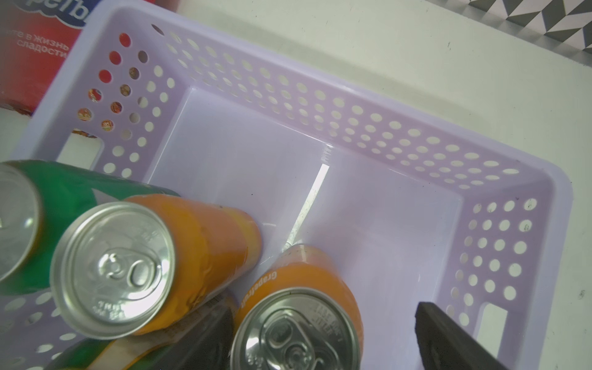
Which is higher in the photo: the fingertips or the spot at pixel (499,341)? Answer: The fingertips.
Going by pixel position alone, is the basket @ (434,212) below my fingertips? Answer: No.
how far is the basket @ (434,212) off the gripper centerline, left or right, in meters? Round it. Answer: Right by 0.13 m.
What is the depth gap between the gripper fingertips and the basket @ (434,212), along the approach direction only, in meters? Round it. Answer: 0.12 m.
